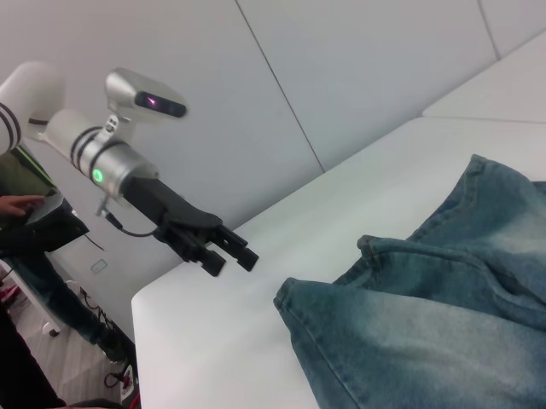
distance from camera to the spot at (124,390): 1912 millimeters
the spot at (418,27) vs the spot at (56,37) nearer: the spot at (56,37)
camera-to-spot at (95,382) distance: 2149 millimeters
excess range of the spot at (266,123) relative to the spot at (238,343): 311 millimeters
